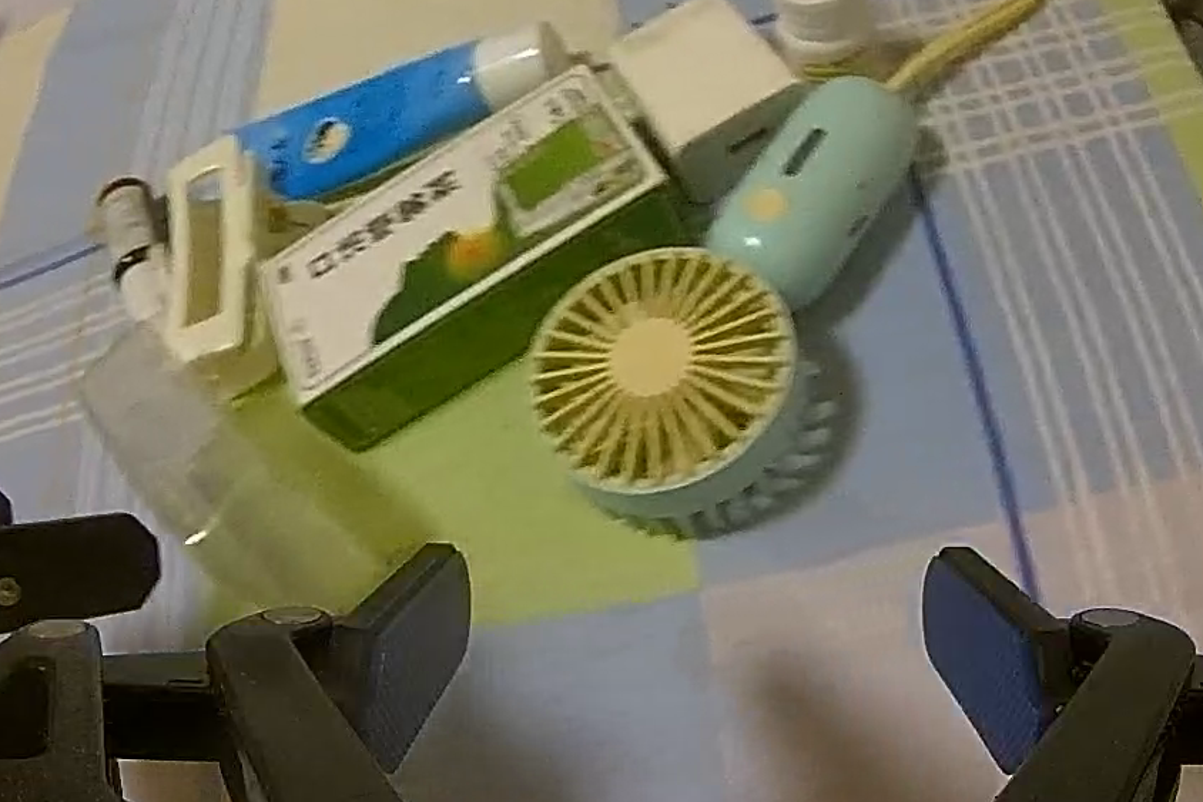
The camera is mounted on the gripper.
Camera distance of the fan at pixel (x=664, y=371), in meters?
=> I'd say 0.242 meters.
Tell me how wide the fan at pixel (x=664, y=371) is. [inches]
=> Best guess: 2.4 inches.
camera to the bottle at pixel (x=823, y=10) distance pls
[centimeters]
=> It's roughly 27.4 centimeters from the lens.
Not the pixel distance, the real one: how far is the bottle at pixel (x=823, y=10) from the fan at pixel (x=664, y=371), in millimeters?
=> Estimated: 106 millimeters.
